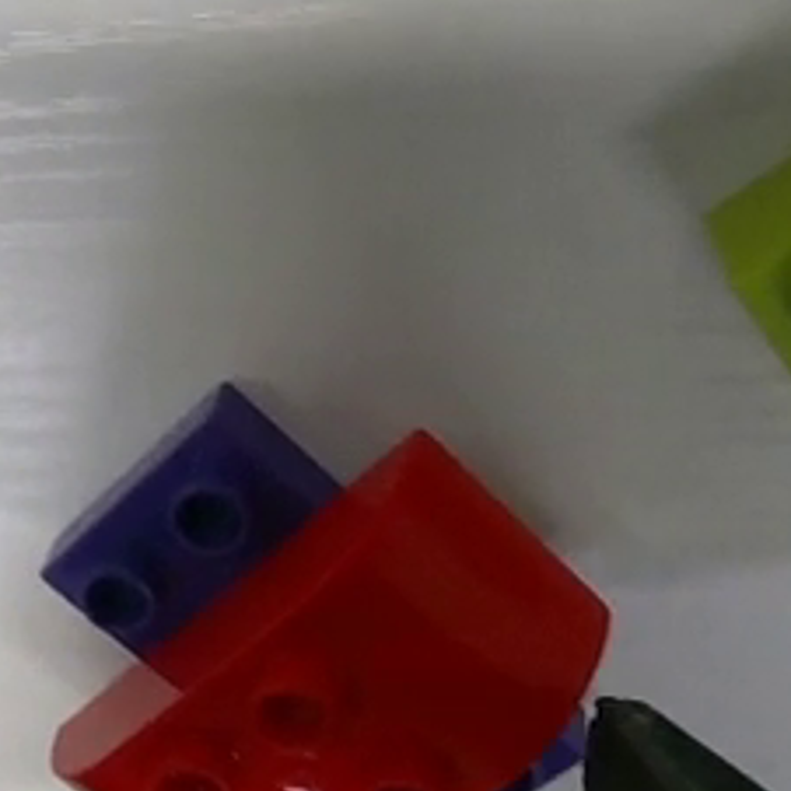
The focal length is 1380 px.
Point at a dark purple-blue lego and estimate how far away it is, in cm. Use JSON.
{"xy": [222, 488], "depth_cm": 14.7}
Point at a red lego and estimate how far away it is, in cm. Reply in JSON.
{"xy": [344, 705], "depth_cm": 14.1}
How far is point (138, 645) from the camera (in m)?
0.15
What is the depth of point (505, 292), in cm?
14.7
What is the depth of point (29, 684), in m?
0.18
